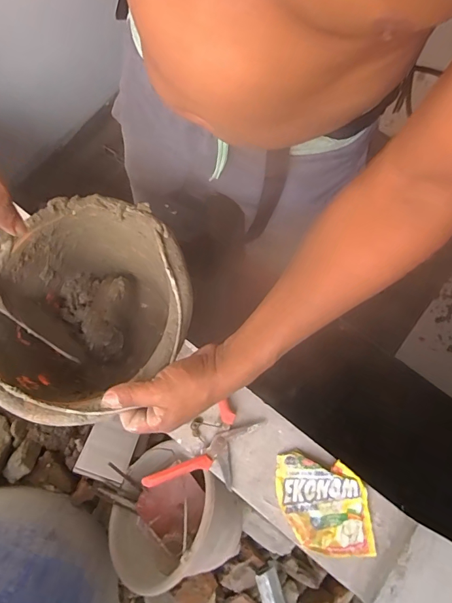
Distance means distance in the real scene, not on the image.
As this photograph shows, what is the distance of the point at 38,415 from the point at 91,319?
0.535 feet

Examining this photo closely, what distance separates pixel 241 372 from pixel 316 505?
297 millimetres

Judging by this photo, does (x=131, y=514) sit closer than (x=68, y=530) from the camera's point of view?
No

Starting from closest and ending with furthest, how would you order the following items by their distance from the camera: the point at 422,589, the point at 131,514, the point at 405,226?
the point at 405,226 → the point at 422,589 → the point at 131,514

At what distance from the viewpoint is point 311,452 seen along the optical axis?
54.7 centimetres

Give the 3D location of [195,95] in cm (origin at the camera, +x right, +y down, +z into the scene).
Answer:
(-2.4, -16.3, 31.3)

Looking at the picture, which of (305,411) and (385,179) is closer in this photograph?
(385,179)

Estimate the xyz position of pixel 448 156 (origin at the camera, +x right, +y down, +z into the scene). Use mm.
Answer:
(140, -91, 252)

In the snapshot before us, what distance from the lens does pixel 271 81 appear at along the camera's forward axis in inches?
11.04

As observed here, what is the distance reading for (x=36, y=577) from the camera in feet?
2.038

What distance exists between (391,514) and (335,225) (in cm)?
43.6

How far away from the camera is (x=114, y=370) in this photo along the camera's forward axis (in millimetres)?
545

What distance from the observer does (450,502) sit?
1.050m

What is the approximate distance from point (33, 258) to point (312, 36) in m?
0.398

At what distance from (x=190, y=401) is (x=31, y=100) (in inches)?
37.95

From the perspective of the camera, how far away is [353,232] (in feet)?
1.052

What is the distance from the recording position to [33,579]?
61.2 cm

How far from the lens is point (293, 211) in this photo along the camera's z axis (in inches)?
20.42

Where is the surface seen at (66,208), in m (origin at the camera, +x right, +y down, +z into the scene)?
(-0.192, -0.111, 0.469)

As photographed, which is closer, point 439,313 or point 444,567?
point 444,567

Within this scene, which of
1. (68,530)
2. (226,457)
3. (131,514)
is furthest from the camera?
(131,514)

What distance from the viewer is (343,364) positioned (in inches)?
46.46

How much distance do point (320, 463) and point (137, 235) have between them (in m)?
0.387
